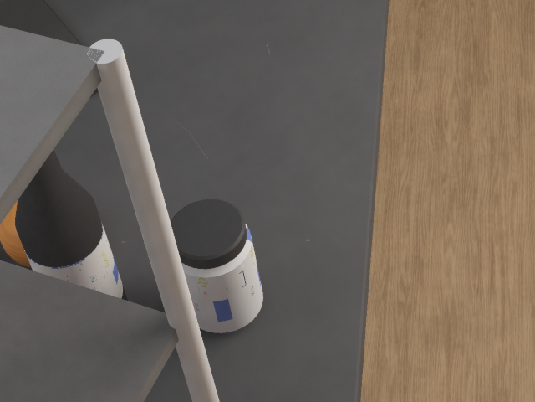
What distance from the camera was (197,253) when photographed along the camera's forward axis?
3.263 feet

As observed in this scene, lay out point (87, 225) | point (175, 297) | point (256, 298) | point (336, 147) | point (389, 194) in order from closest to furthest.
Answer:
point (175, 297)
point (87, 225)
point (256, 298)
point (336, 147)
point (389, 194)

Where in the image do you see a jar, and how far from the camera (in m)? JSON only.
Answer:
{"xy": [218, 265], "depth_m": 0.999}

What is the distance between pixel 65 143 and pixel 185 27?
0.174 m

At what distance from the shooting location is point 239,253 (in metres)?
1.006

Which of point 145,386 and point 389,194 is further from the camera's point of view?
point 389,194

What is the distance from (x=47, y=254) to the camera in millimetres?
970

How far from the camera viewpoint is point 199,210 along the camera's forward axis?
40.18 inches

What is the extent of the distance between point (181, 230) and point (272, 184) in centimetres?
16.9

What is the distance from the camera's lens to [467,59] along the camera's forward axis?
2.318m

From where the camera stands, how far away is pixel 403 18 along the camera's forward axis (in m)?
2.403

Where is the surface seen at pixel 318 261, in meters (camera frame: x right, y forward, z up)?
(0.042, 1.101, -0.049)

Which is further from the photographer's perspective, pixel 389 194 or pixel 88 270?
pixel 389 194

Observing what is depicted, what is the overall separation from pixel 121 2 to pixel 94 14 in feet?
0.098

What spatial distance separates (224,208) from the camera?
3.343ft

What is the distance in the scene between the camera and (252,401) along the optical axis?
102.4 cm

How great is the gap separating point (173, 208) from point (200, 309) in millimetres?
142

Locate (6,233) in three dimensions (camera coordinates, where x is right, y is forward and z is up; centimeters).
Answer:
(-21.2, 109.8, -2.6)
